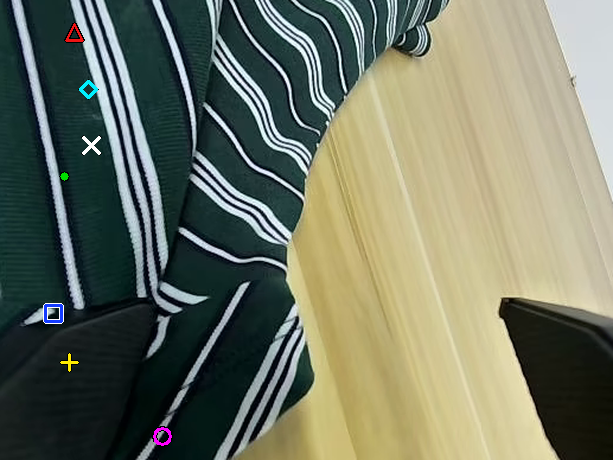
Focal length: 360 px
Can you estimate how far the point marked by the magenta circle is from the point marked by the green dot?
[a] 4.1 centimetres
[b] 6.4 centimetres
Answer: b
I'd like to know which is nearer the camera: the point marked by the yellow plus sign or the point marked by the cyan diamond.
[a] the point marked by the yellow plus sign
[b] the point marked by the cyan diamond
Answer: a
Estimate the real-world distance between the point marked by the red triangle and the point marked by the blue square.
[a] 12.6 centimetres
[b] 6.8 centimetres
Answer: b
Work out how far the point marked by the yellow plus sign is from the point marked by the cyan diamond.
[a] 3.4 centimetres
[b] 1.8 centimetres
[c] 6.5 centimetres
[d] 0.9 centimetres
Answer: c
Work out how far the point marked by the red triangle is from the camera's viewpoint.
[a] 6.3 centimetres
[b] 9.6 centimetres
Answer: b
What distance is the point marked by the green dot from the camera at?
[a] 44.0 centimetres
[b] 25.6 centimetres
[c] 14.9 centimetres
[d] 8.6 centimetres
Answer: d
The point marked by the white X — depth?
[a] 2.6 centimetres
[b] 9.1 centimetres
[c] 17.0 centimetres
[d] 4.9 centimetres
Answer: b
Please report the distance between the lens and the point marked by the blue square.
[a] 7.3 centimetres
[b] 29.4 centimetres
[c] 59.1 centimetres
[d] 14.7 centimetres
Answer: a
